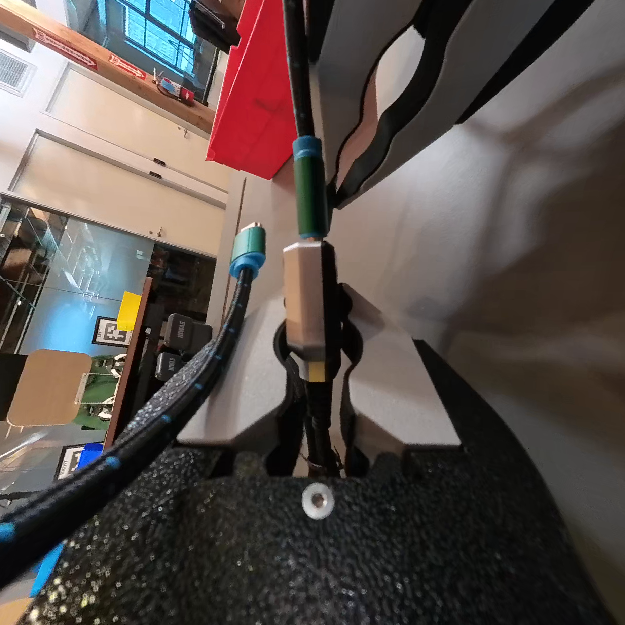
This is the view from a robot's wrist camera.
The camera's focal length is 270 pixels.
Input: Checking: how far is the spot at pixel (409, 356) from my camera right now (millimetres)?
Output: 87mm
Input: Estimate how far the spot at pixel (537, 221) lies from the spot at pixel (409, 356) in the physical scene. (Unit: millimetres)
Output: 88mm
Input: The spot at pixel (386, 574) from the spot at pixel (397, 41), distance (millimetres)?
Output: 333mm
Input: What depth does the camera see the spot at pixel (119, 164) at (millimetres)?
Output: 3751mm
